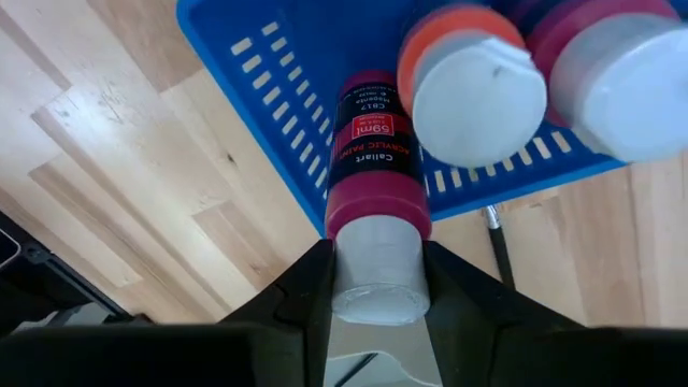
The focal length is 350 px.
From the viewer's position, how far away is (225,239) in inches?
9.88

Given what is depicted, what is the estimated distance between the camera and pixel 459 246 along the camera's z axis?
22.6 cm

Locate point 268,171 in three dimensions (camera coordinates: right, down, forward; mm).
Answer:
(-46, -15, 212)

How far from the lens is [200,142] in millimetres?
207

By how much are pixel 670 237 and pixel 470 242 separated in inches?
4.37

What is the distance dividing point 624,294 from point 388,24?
0.759ft

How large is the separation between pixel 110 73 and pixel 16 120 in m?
0.083

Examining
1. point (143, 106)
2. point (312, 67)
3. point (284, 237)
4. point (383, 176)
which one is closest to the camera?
point (383, 176)

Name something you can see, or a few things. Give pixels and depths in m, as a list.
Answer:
- bottle (373, 183): 0.105 m

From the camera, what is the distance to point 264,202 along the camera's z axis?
227mm

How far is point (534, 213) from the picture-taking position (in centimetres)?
20.4

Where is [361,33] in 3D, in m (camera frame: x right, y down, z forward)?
(0.008, -0.075, 0.160)

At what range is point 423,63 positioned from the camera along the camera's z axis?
3.10 inches

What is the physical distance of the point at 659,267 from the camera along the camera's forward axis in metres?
0.214

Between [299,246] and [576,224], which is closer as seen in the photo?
[576,224]

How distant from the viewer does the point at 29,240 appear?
0.275 meters

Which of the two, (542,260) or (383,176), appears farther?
(542,260)

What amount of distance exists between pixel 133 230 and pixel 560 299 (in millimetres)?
311
